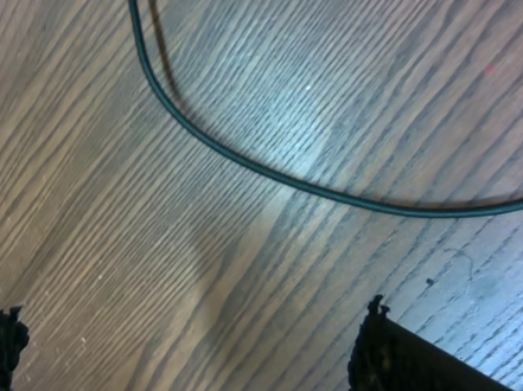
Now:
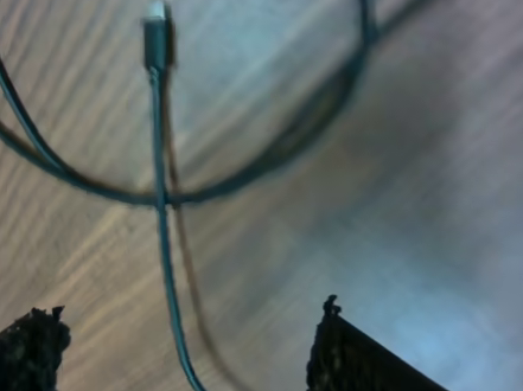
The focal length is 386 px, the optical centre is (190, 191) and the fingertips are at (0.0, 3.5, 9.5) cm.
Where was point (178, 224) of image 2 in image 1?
out of view
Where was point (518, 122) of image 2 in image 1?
out of view
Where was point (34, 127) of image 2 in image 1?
out of view
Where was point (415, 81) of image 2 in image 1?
out of view
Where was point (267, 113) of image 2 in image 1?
out of view
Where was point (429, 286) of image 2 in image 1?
out of view
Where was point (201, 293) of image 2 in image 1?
[164, 31]
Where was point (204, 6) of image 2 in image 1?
out of view
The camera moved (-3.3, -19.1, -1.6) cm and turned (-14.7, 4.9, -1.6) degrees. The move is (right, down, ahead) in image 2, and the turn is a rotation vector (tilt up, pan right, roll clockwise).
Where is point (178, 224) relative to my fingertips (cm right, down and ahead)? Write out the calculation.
Match in image 1: out of view, so can't triangulate
Depth ≈ 18.9 cm
Right of the camera = (x - centre x) * depth / focal length = (178 - 190) * 18.9 / 386 = -0.6 cm
Down from the camera = (y - centre y) * depth / focal length = (224 - 191) * 18.9 / 386 = 1.6 cm
From the fingertips = (right, down, depth) - fingertips = (-0.6, 1.6, 18.9) - (0.0, 3.5, 9.5) = (-0.6, -1.9, 9.4) cm
Between the fingers? no
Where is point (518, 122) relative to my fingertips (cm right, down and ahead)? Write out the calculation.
Match in image 1: out of view, so can't triangulate
Depth ≈ 14.2 cm
Right of the camera = (x - centre x) * depth / focal length = (518 - 190) * 14.2 / 386 = 12.1 cm
Down from the camera = (y - centre y) * depth / focal length = (122 - 191) * 14.2 / 386 = -2.5 cm
From the fingertips = (right, down, depth) - fingertips = (12.1, -2.5, 14.2) - (0.0, 3.5, 9.5) = (12.1, -6.0, 4.7) cm
Between the fingers? no
